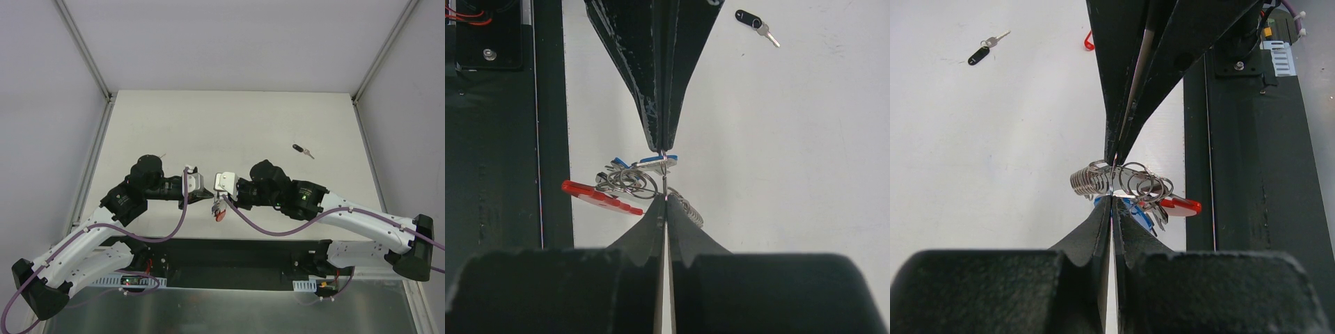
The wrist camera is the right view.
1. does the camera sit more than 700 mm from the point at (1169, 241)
No.
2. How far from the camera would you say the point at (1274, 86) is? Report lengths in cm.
About 40.5 cm from the camera.
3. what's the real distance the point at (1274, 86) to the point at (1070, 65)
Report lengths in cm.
My estimate is 32.9 cm.
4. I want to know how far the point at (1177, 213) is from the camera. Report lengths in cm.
20.1 cm or so.
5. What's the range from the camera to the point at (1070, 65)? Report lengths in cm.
Roughly 47.5 cm.
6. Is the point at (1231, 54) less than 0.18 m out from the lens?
No.
